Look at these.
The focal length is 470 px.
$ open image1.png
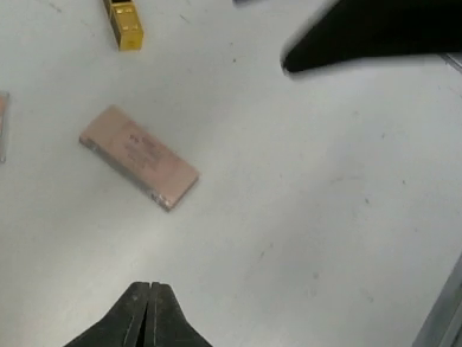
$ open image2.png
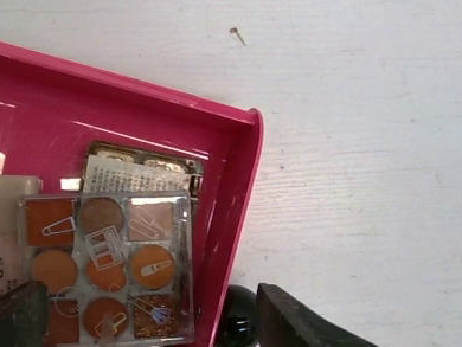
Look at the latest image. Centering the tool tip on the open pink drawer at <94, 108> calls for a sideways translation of three centimetres left.
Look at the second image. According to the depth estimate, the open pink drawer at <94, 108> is twenty-one centimetres from the camera.
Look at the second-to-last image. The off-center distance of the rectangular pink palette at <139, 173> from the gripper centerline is two centimetres left.
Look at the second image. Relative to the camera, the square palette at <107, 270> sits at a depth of twenty centimetres.
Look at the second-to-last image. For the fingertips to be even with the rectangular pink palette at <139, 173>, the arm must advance twenty-two centimetres.
